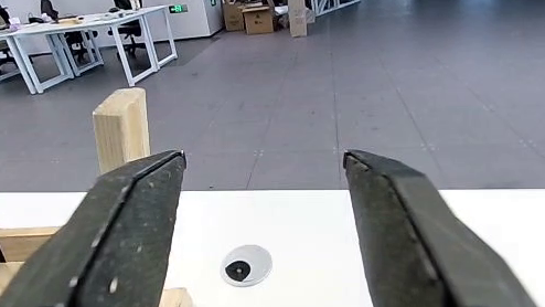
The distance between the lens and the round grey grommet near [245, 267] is 38 centimeters.
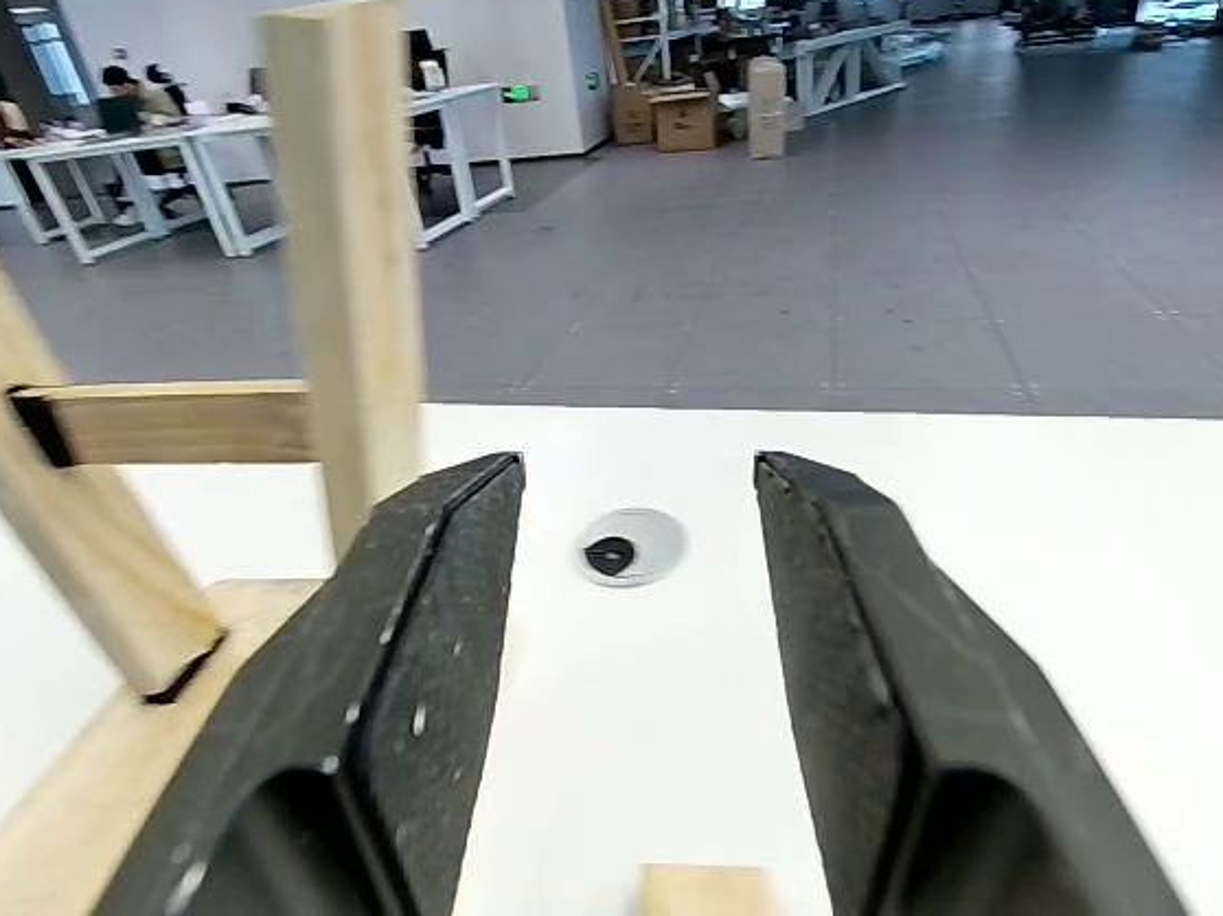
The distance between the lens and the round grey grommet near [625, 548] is 30 centimeters.
